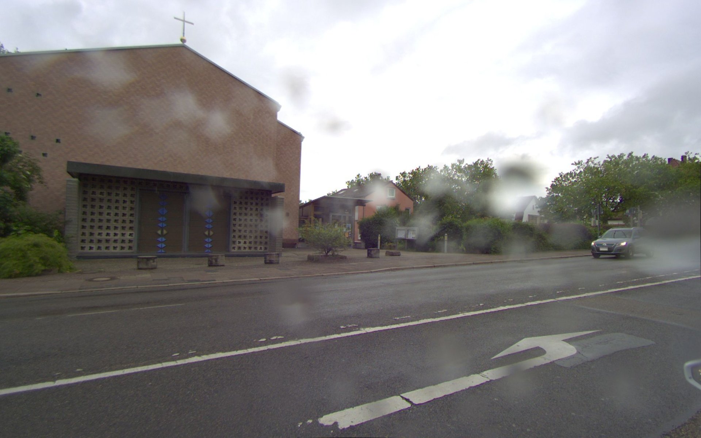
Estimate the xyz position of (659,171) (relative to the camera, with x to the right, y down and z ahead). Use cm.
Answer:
(4043, -635, 4748)

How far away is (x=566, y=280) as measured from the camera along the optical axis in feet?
31.2

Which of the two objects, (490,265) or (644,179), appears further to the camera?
(644,179)

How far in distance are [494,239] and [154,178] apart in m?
19.0

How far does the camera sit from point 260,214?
2064 centimetres

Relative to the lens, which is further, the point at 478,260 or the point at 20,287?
the point at 478,260

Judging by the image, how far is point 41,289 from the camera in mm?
8512

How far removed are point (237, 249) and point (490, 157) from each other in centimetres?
6012

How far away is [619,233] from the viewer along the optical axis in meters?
19.5

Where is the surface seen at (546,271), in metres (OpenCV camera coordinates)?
(6.39, 1.56, 11.88)

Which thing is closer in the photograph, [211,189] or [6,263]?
[6,263]

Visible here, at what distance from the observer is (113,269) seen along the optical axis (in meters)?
11.4

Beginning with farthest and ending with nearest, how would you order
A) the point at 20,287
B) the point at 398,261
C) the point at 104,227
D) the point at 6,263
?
1. the point at 104,227
2. the point at 398,261
3. the point at 6,263
4. the point at 20,287

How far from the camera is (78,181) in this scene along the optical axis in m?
16.1

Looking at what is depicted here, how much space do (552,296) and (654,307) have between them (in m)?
1.61

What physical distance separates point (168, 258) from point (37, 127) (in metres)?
10.3

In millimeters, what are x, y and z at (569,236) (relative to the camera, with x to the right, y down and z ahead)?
(15739, 1054, 26152)

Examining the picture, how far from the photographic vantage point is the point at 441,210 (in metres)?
49.2

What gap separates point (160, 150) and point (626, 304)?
2251 cm

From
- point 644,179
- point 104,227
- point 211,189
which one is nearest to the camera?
point 104,227

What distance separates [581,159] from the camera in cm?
5204

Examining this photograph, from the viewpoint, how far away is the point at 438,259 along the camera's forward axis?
52.6ft

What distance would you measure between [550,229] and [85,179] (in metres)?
27.6
